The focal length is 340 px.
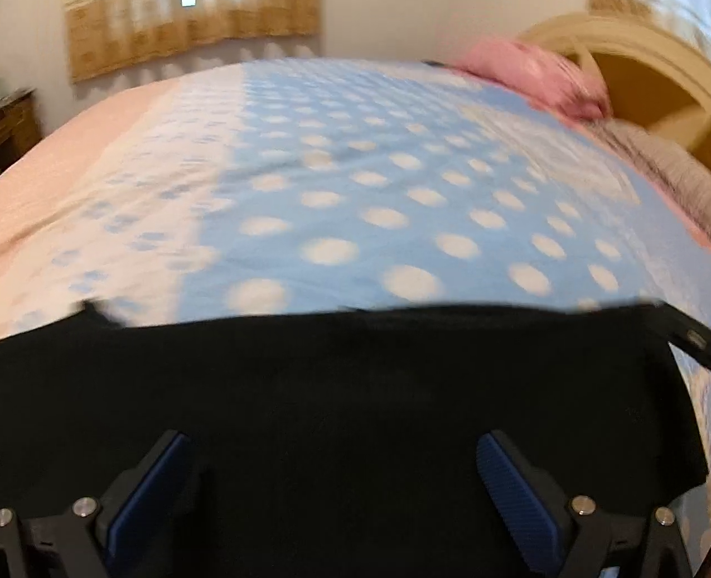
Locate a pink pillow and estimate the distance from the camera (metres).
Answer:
(538, 78), 0.830 metres

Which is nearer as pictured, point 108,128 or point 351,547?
point 351,547

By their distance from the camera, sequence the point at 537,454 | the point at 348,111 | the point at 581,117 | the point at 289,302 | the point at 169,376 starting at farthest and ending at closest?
the point at 581,117, the point at 348,111, the point at 289,302, the point at 169,376, the point at 537,454

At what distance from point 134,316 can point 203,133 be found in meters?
0.33

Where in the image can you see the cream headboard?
(677, 67)

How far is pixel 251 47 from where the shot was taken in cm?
161.1

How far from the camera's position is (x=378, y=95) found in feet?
1.90

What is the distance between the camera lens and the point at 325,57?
1770 mm

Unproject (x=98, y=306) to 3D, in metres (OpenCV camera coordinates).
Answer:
(-0.160, 0.005, 0.170)

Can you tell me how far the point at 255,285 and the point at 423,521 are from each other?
15.3 centimetres

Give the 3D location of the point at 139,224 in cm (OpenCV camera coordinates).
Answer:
(-17.5, -5.9, 23.8)

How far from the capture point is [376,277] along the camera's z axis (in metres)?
0.20

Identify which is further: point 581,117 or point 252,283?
point 581,117

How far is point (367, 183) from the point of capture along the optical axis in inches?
11.55

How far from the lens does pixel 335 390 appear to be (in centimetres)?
11.6

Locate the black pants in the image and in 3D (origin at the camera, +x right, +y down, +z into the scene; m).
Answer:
(315, 402), at (-0.014, 0.039, 0.112)

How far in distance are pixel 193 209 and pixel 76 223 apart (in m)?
0.13

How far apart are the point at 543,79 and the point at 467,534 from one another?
1.21m

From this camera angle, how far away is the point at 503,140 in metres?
0.45

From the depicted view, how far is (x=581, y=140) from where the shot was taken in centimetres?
60.2

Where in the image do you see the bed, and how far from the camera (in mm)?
[371,179], 299 mm
